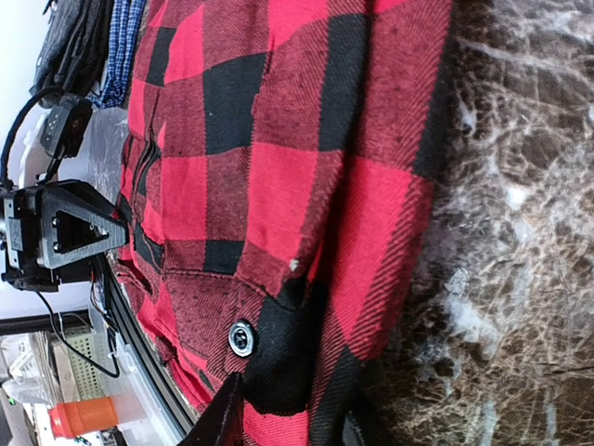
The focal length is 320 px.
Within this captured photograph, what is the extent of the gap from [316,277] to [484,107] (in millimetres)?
60

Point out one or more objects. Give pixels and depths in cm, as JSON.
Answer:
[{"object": "buttoned hem", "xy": [278, 354], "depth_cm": 8.4}]

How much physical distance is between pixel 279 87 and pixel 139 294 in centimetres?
20.9

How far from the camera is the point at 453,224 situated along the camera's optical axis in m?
0.068

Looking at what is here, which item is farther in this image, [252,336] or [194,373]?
[194,373]

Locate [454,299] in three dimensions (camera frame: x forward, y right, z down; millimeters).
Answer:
(68, 40, 18)

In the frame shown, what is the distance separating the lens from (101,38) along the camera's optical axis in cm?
26.3

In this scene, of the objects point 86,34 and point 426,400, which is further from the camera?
point 86,34

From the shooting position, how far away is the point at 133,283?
0.763 ft

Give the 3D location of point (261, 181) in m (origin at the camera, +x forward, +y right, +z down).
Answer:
(0.096, -0.008, -0.013)

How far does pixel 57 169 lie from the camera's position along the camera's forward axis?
0.775 ft

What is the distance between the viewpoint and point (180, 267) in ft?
0.419

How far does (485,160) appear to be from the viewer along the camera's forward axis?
0.201 feet

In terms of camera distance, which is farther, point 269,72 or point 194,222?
point 194,222

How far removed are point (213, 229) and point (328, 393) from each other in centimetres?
7.5

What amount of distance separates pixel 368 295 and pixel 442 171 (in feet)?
0.114

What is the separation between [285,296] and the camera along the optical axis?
0.085 meters

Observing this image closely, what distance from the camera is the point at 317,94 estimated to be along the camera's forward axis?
79 millimetres
